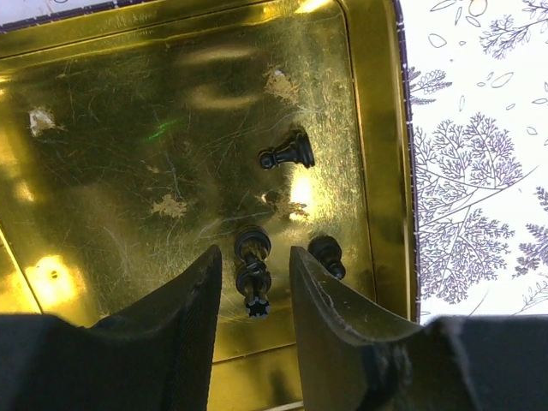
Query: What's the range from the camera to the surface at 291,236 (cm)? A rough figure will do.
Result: 18 cm
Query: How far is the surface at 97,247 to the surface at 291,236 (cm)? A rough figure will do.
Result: 9 cm
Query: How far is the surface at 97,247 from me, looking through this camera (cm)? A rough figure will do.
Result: 17 cm
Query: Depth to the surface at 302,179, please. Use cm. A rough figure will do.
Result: 17 cm
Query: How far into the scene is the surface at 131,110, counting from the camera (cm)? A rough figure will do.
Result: 15 cm
